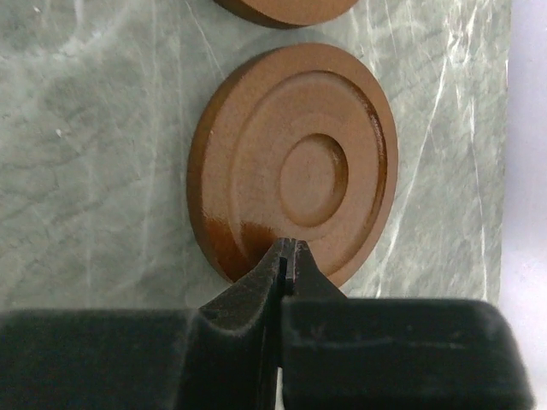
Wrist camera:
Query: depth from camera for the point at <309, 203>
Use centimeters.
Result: 16.1 cm
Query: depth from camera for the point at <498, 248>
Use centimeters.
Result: 32.5 cm
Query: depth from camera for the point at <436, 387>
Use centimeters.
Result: 2.8 cm
